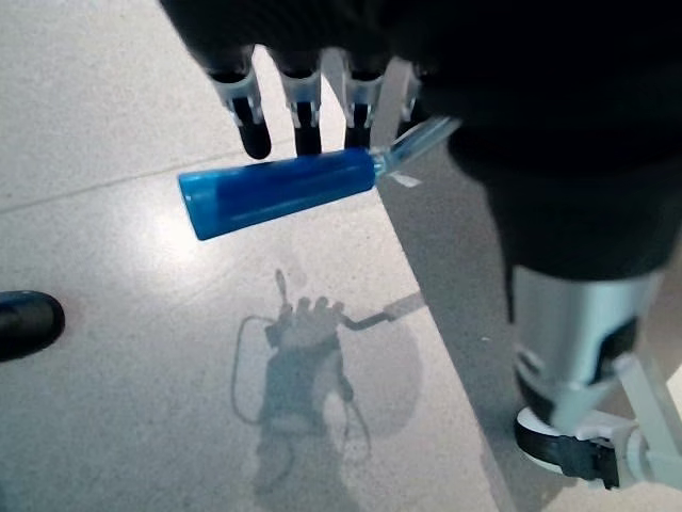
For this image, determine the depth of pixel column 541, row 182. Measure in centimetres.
7.5
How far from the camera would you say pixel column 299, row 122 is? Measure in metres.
0.182
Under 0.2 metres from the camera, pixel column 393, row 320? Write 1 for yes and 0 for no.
0
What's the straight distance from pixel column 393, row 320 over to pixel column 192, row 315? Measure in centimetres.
25.1
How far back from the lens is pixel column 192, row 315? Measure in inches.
15.1
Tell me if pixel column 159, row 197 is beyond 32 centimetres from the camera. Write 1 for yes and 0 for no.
1
